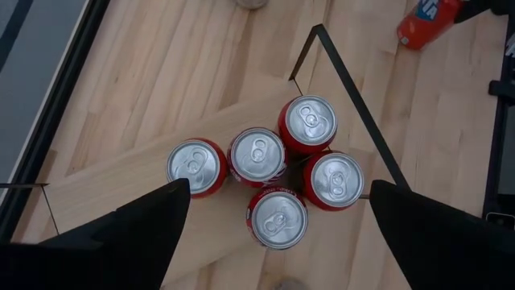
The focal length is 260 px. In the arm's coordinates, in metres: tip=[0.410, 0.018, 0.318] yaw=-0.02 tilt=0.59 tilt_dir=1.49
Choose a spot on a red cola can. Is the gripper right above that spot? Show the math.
Red cola can: at (331, 172)
Going straight down, the gripper lands at: (264, 203)
Offset right in the picture ≈ 0.068 m
Offset up in the picture ≈ 0.029 m
Picture right, in the arm's axes = (cos(yaw), sin(yaw)) = (cos(-0.02), sin(-0.02)) = (1.000, -0.020)
Picture up, in the arm's axes = (-sin(yaw), cos(yaw)) = (0.020, 1.000)
Move = offset right * picture right + offset up * picture up = 0.068 * (1.000, -0.020) + 0.029 * (0.020, 1.000) = (0.069, 0.028) m
New position = tip + move = (0.410, 0.018) + (0.069, 0.028) = (0.479, 0.046) m
Length of the move = sqrt(0.069^2 + 0.028^2) = 0.074 m
Lined up (within 0.02 m)? 0.074 >= 0.02, so no
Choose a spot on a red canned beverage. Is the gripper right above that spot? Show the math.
Red canned beverage: at (256, 152)
Going straight down, the gripper lands at: (264, 203)
Offset right in the picture ≈ -0.008 m
Offset up in the picture ≈ 0.050 m
Picture right, in the arm's axes = (cos(yaw), sin(yaw)) = (cos(-0.02), sin(-0.02)) = (1.000, -0.020)
Picture up, in the arm's axes = (-sin(yaw), cos(yaw)) = (0.020, 1.000)
Move = offset right * picture right + offset up * picture up = -0.008 * (1.000, -0.020) + 0.050 * (0.020, 1.000) = (-0.007, 0.050) m
New position = tip + move = (0.410, 0.018) + (-0.007, 0.050) = (0.403, 0.068) m
Length of the move = sqrt((-0.007)^2 + 0.050^2) = 0.050 m
Lined up (within 0.02 m)? 0.050 >= 0.02, so no
